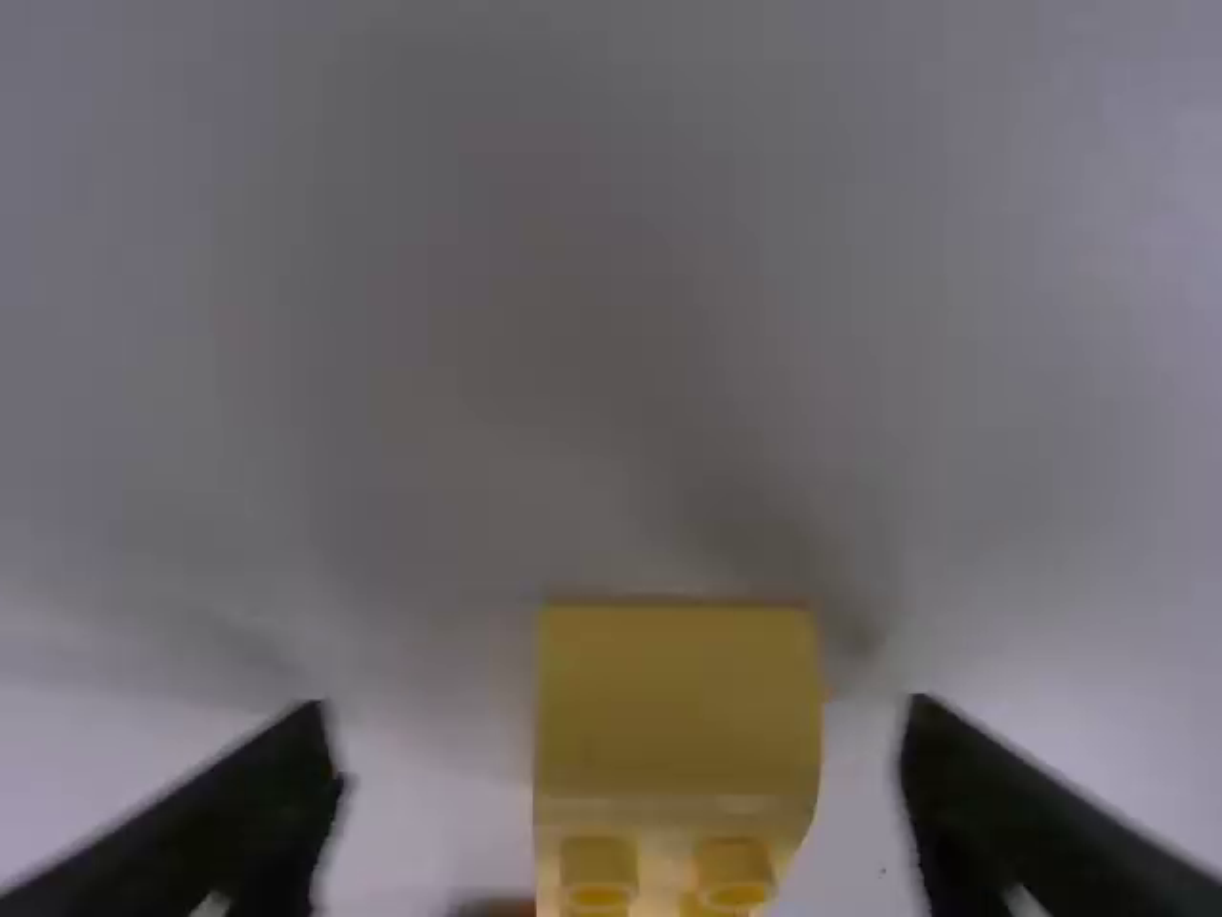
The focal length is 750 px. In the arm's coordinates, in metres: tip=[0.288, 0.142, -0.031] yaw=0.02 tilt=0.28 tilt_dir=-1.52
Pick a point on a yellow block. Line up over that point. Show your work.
Yellow block: at (678, 717)
Where the gripper would land: (618, 741)
Gap right in the image ≈ 0.007 m
Gap up in the image ≈ 0.014 m
Image right, in the arm's axes = (cos(yaw), sin(yaw)) = (cos(0.02), sin(0.02)) = (1.000, 0.020)
Image up, in the arm's axes = (-sin(yaw), cos(yaw)) = (-0.020, 1.000)
Move = gap right × image right + gap up × image up = 0.007 × (1.000, 0.020) + 0.014 × (-0.020, 1.000) = (0.007, 0.014) m
Target = tip + move = (0.288, 0.142) + (0.007, 0.014) = (0.295, 0.156) m
Length of the move = √(0.007² + 0.014²) = 0.016 m
Lined up before moving (within 0.02 m)? 0.016 < 0.02, so yes
